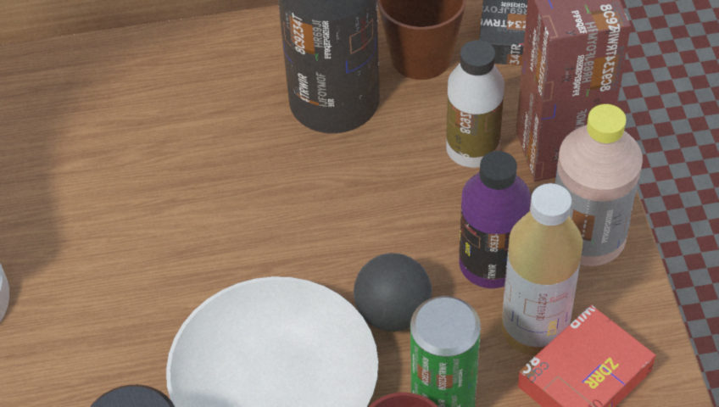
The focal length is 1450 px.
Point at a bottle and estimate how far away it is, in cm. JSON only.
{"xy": [474, 105], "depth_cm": 128.0}
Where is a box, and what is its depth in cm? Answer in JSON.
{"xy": [566, 73], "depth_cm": 122.2}
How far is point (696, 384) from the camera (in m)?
1.212
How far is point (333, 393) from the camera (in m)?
1.211
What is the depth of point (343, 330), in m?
1.226
